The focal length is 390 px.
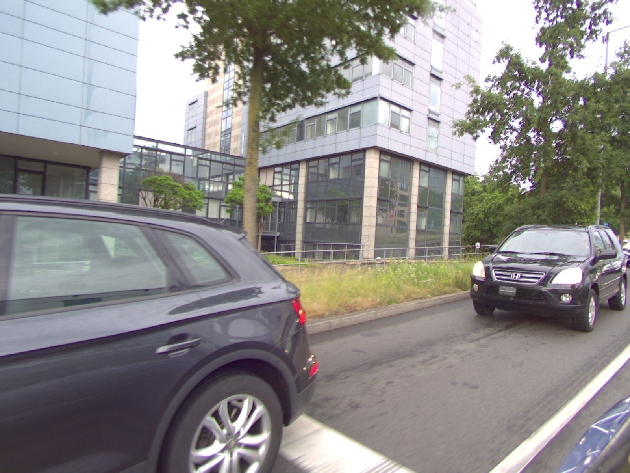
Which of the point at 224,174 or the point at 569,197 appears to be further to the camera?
the point at 224,174

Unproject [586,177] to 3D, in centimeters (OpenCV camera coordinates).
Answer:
(1010, -212, 1525)

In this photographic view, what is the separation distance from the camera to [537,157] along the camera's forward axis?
1629 cm

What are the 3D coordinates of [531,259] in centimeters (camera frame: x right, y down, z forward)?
(342, 35, 644)

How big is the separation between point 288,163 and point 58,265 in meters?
34.2

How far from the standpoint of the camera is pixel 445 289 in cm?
913

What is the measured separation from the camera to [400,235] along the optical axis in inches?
1197

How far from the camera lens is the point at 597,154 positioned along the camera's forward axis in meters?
15.6

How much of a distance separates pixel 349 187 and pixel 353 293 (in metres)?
22.3

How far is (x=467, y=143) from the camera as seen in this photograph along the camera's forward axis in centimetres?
3514

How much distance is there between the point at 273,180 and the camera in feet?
121

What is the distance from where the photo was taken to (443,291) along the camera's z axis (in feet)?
29.2

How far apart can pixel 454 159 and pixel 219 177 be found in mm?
23960

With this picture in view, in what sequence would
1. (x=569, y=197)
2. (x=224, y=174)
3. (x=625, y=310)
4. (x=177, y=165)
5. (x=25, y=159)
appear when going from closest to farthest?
1. (x=625, y=310)
2. (x=569, y=197)
3. (x=25, y=159)
4. (x=177, y=165)
5. (x=224, y=174)

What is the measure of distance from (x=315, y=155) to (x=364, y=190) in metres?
5.86

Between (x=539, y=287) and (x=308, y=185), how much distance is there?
27678mm

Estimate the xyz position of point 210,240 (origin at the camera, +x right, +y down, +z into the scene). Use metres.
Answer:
(-0.63, 0.02, 2.31)

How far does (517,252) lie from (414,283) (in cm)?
301

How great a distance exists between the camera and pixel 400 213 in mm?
30311

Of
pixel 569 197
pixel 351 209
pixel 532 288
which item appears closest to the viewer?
pixel 532 288

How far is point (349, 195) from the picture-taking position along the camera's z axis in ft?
96.9

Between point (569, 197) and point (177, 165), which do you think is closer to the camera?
point (569, 197)

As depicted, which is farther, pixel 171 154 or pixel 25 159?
pixel 171 154
